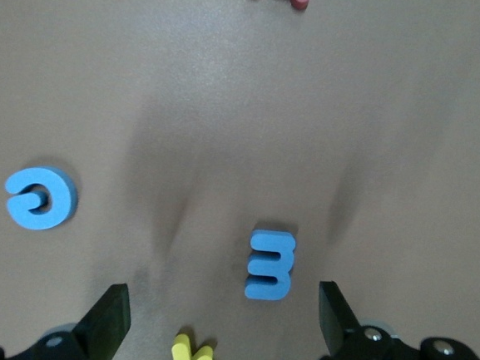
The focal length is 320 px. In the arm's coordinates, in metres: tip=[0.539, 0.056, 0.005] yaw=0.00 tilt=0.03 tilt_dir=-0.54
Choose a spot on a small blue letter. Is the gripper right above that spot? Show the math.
Small blue letter: at (23, 206)
Where the gripper would land: (225, 276)
Error right in the picture: about -0.099 m
Error up in the picture: about 0.043 m
Picture right, in the arm's axes = (cos(yaw), sin(yaw)) = (cos(0.00), sin(0.00)) = (1.000, 0.000)
Picture up, in the arm's axes = (-sin(yaw), cos(yaw)) = (0.000, 1.000)
Move = error right * picture right + error up * picture up = -0.099 * (1.000, 0.000) + 0.043 * (0.000, 1.000) = (-0.099, 0.043) m
New position = tip + move = (0.539, 0.056) + (-0.099, 0.043) = (0.440, 0.099) m
Distance to move = sqrt((-0.099)^2 + 0.043^2) = 0.108 m
Lined up (within 0.02 m)? 0.108 >= 0.02, so no
